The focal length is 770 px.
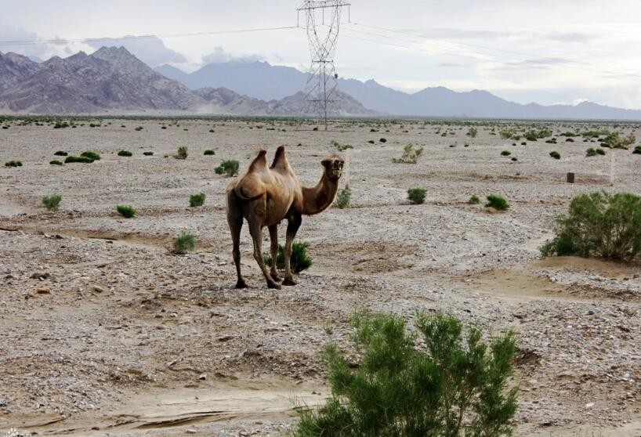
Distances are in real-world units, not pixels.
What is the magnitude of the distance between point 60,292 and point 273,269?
11.4 feet

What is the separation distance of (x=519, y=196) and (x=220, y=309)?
18.8m

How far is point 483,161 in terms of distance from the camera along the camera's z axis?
146 feet

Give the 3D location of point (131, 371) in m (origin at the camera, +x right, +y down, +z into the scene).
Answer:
(-2.19, 1.78, 8.92)

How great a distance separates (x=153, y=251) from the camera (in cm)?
1573

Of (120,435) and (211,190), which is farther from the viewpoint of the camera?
(211,190)

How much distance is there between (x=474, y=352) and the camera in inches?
236

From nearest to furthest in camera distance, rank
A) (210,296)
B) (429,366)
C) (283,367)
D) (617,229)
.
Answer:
(429,366) → (283,367) → (210,296) → (617,229)

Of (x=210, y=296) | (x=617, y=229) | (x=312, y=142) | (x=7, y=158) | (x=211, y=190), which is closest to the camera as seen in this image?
(x=210, y=296)

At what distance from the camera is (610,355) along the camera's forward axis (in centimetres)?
949

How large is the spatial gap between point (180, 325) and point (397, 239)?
8674 millimetres

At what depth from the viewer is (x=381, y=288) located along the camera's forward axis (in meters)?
12.6

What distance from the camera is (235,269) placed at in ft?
47.6

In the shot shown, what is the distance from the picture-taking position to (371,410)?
5.64 m

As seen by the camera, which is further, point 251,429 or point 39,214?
point 39,214

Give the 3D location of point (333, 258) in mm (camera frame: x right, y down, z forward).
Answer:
(280, 873, 16656)

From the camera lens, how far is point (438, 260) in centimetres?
1628

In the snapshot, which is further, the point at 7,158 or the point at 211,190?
the point at 7,158

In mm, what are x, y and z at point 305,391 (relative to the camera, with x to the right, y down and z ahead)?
(-169, 1913, 8523)

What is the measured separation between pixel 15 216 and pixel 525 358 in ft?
54.5

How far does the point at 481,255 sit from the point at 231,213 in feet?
21.5

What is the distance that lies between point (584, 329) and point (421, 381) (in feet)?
18.2

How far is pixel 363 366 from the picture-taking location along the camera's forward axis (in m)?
5.93
